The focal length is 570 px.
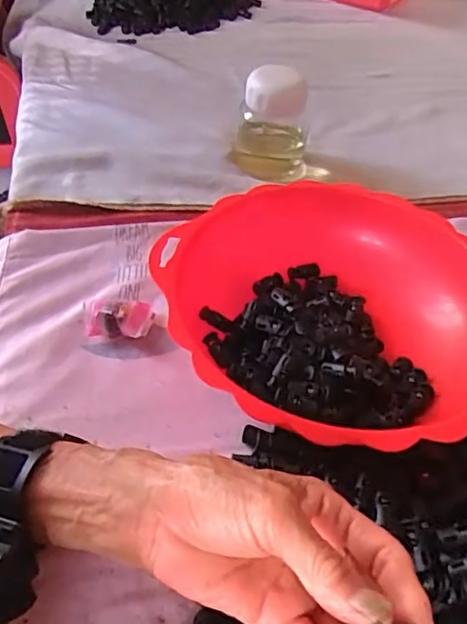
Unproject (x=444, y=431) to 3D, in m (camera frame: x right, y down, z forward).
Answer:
(0.121, 0.068, 0.337)

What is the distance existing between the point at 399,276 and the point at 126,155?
33.0 cm

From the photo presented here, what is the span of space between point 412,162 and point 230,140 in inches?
8.44

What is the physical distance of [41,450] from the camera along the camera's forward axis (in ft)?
1.026

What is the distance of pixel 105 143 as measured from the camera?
0.623 metres

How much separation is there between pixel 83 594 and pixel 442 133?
62.8 cm

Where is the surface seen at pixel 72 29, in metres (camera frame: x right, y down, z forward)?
(-0.237, -0.416, 0.796)

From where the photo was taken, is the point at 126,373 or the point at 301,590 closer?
the point at 301,590

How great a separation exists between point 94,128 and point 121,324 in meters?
0.318

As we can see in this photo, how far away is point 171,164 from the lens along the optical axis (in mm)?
595

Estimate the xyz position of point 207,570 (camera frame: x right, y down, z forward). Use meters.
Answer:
(-0.012, 0.117, 0.268)

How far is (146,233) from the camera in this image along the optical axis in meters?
0.527

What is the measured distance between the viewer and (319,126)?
0.694 meters

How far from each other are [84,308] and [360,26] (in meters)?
0.698

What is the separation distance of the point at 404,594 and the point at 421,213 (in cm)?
31.0

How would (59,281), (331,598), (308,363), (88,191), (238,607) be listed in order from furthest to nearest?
1. (88,191)
2. (59,281)
3. (308,363)
4. (238,607)
5. (331,598)

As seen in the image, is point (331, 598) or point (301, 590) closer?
point (331, 598)

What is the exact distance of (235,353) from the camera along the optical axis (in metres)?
0.410

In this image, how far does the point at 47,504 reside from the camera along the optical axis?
29.6 cm

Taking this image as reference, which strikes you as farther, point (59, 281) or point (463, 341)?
point (59, 281)

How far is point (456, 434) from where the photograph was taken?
33.7 centimetres

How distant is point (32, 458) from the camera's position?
310 mm

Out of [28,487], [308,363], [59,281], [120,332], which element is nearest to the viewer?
[28,487]
